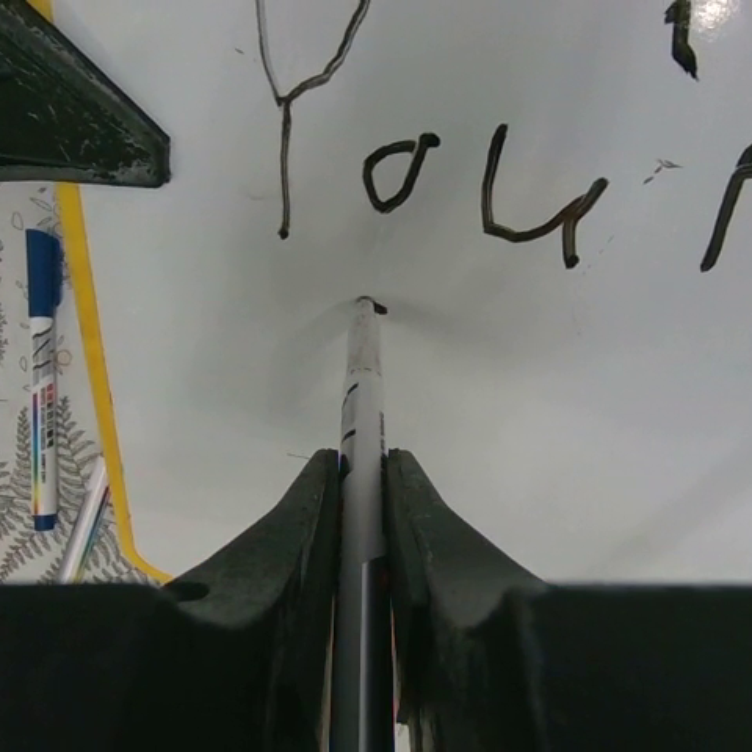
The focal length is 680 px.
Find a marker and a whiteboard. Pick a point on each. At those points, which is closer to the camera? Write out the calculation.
Marker: at (44, 246), depth ≈ 32.0 cm
Whiteboard: at (740, 422), depth ≈ 20.0 cm
Comparison: 20.0 < 32.0
Answer: whiteboard
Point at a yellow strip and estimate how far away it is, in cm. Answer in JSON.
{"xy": [68, 191], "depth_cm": 16.8}
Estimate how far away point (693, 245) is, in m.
0.161
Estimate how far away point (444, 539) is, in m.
0.093
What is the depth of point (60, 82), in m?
0.140
